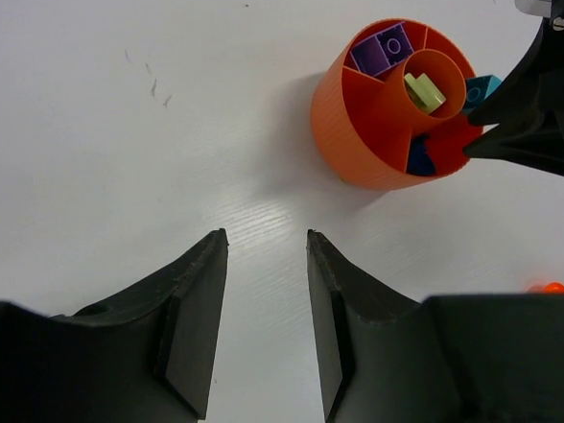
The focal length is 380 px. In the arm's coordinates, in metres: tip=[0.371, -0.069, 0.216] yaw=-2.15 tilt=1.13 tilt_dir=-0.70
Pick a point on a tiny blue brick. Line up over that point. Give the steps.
Tiny blue brick: pixel (481, 86)
Where the gripper would land: (215, 266)
Offset right in the picture: about 0.212 m
Offset up in the picture: about 0.147 m
Picture right, in the arm's axes = (cos(yaw), sin(yaw)) = (cos(-2.15), sin(-2.15)) = (-0.547, -0.837)
Picture up, in the arm's axes = (-sin(yaw), cos(yaw)) = (0.837, -0.547)
Move = offset right * picture right + offset up * picture up = 0.212 * (-0.547, -0.837) + 0.147 * (0.837, -0.547) = (0.007, -0.258) m
Goal = tip + move = (0.371, -0.069) + (0.007, -0.258) = (0.378, -0.327) m
Distance to move = sqrt(0.007^2 + (-0.258)^2) = 0.258 m
Lined up before moving (within 0.02 m)? 0.258 >= 0.02, so no
